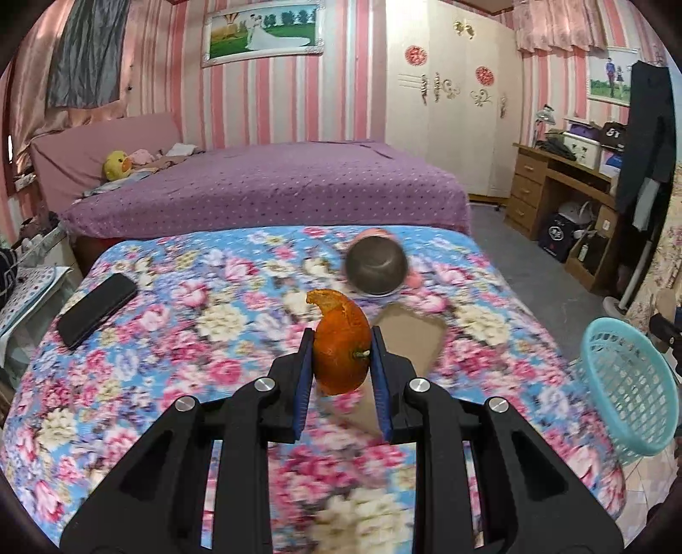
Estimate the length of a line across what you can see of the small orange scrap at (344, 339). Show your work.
True span ≈ 2.3 cm
Opposite edges: (313, 343), (371, 337)
Apparent span = √((371 - 313)² + (343 - 337)²) = 58 px
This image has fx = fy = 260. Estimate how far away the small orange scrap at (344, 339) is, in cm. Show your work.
Depth = focal length · true span / apparent span = 260 · 2.3 / 58 = 10.3 cm
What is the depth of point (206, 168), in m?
1.229
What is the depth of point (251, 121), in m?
2.393
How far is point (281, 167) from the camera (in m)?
1.113
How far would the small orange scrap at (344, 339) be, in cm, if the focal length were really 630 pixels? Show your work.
Depth = focal length · true span / apparent span = 630 · 2.3 / 58 = 25.0 cm
